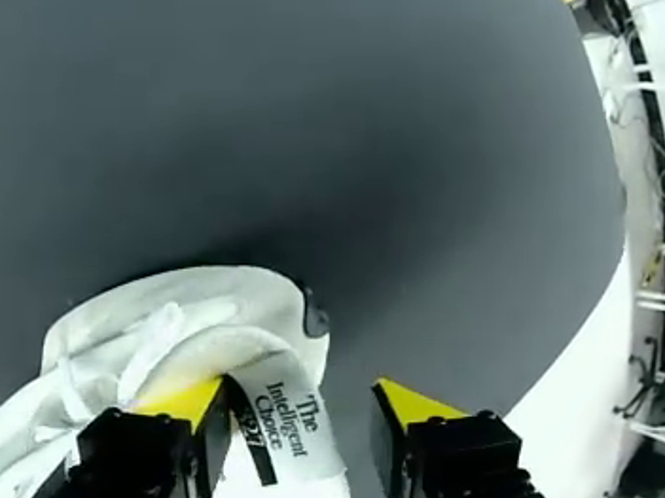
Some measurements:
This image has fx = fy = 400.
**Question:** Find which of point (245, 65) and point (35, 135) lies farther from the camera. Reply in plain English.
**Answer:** Point (245, 65) is further away.

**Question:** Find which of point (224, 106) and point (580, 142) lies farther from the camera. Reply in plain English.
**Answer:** Point (580, 142) is further away.

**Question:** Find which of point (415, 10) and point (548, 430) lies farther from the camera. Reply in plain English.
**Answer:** Point (548, 430) is further away.

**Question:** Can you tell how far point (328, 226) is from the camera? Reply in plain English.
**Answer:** About 20.6 centimetres.

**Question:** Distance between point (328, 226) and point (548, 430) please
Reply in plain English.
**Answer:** Roughly 220.3 centimetres in a straight line.

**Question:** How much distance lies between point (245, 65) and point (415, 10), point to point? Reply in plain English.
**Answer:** Best guess: 12.3 centimetres.

